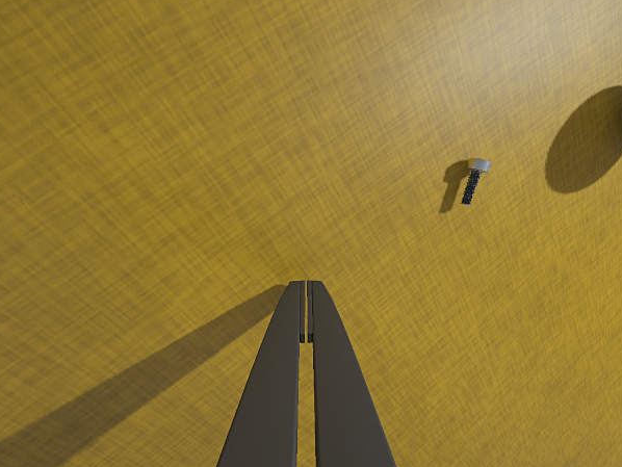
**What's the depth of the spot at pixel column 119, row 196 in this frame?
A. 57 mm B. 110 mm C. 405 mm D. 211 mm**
B

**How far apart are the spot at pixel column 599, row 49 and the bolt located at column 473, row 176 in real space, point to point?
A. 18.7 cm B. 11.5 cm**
B

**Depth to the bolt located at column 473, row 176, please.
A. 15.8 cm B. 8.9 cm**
A

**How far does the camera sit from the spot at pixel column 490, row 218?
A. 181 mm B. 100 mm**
A

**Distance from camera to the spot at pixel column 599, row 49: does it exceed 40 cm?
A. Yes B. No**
B

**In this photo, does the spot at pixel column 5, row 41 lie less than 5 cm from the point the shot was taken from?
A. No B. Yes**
A

